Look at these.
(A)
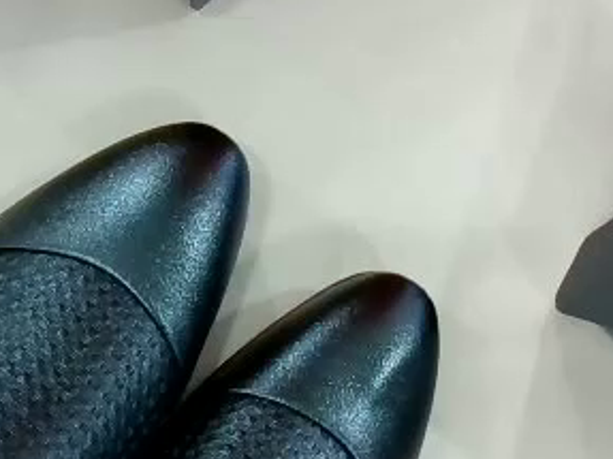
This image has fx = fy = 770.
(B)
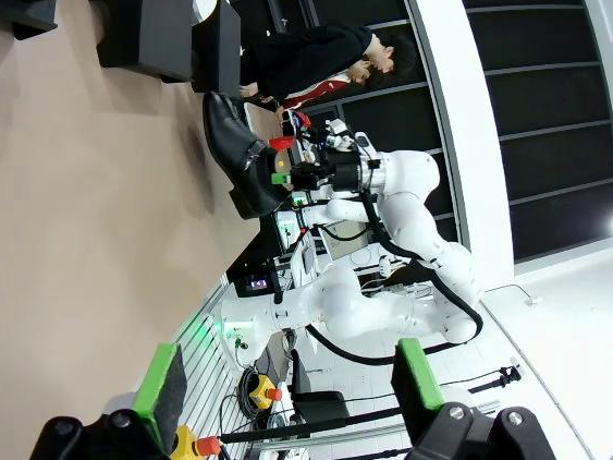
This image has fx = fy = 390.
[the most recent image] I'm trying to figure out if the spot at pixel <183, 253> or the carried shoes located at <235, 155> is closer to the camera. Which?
the spot at pixel <183, 253>
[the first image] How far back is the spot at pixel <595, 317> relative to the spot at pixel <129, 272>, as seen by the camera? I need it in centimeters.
My estimate is 6.3 cm.
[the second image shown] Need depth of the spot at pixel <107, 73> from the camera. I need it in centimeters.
Roughly 49.0 cm from the viewpoint.
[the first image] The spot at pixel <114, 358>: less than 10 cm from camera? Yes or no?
No.
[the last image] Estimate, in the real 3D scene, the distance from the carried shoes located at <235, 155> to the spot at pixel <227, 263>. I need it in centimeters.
Around 23.4 cm, point to point.
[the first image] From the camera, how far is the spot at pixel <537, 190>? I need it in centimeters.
Approximately 30.6 cm.
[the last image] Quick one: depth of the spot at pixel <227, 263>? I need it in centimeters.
Roughly 83.7 cm from the viewpoint.
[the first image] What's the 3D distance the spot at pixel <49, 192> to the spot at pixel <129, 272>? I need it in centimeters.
My estimate is 3.7 cm.
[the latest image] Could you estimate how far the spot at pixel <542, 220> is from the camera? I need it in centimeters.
Close to 429.4 cm.
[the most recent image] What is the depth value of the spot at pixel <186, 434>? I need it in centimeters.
Close to 62.4 cm.
